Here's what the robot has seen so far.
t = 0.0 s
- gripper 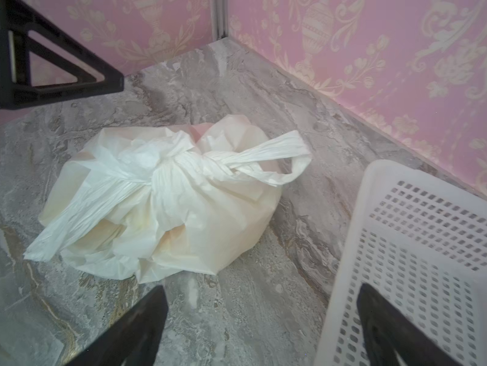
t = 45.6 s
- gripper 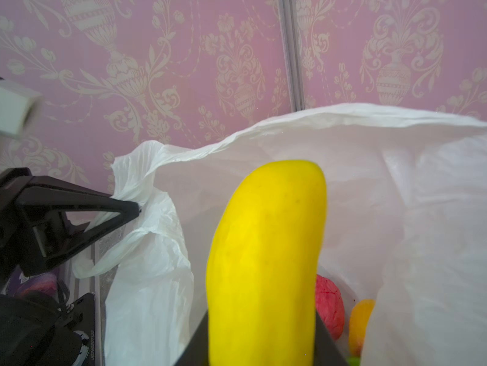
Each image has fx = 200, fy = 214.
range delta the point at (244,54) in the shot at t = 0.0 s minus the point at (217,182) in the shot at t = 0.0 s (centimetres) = 38.1
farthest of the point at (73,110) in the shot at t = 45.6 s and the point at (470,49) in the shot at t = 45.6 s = point at (73,110) in the shot at t = 45.6 s
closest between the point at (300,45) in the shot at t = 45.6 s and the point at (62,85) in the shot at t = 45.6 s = point at (62,85) in the shot at t = 45.6 s
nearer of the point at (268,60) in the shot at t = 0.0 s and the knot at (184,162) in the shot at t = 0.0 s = knot at (184,162) in the shot at t = 0.0 s
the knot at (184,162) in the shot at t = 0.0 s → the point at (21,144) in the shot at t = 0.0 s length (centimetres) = 38.4
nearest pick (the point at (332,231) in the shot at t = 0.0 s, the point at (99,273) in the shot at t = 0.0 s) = point at (99,273) in the shot at t = 0.0 s
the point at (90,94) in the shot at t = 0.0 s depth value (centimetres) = 18.1
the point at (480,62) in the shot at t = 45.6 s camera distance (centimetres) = 32.4
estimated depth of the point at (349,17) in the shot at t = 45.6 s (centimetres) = 47.6
